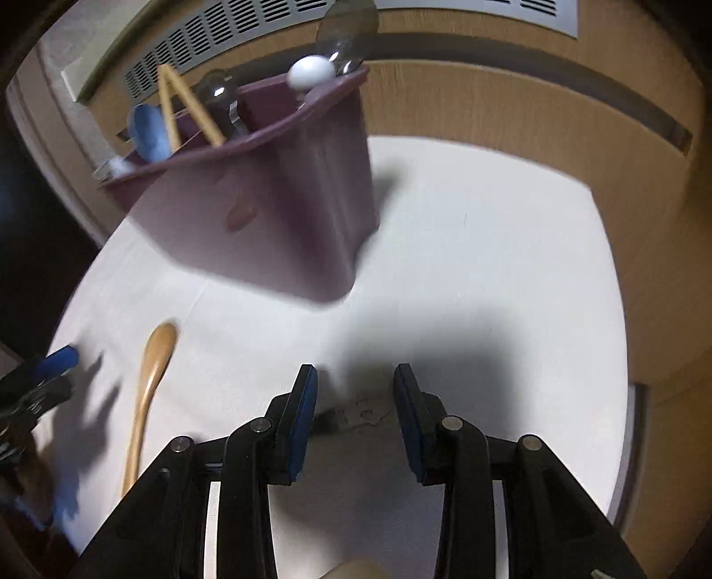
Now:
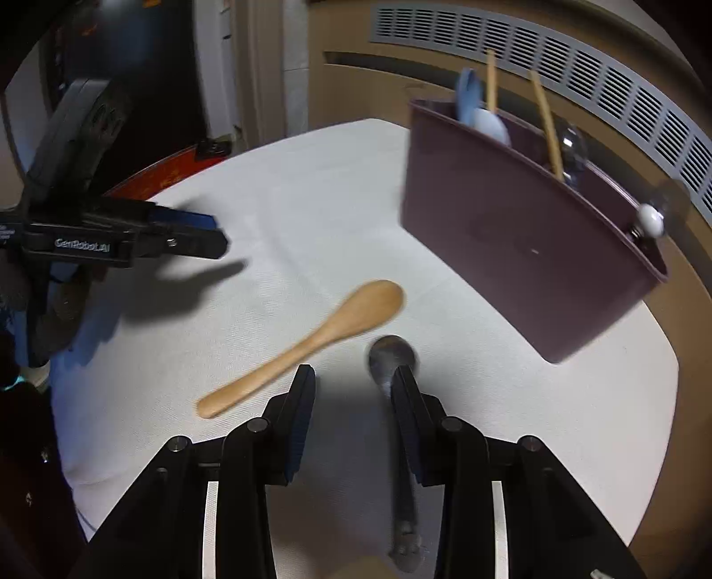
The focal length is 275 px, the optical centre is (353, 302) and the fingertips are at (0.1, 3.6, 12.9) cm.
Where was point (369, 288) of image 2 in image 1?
[151, 341]
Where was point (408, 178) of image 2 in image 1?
[148, 232]
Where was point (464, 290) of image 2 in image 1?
[221, 285]
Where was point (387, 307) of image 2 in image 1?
[165, 344]
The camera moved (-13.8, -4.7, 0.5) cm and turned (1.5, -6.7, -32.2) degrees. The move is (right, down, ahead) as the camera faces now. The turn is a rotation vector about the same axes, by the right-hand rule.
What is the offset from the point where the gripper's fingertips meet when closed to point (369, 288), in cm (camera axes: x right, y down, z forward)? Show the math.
Same point in image 1: (151, 341)
Lens distortion: too large to triangulate
Estimated depth ≈ 17.9 cm
Right of the camera = (x - centre x) · depth / focal length = (369 - 353) · 17.9 / 275 = 1.0 cm
Down from the camera = (y - centre y) · depth / focal length = (288 - 302) · 17.9 / 275 = -0.9 cm
Offset = (right, down, depth) - fingertips = (1.0, -0.9, 17.9) - (0.1, 3.6, 12.9) = (0.9, -4.5, 5.0) cm
Between the fingers? no
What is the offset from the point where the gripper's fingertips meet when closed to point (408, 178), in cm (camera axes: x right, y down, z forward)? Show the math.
Same point in image 1: (148, 232)
Lens distortion: too large to triangulate
Estimated depth ≈ 18.4 cm
Right of the camera ≈ 4.0 cm
Down from the camera ≈ -9.0 cm
Offset = (right, down, depth) - fingertips = (4.0, -9.0, 18.4) - (0.1, 3.6, 12.9) = (3.9, -12.6, 5.5) cm
Between the fingers? no
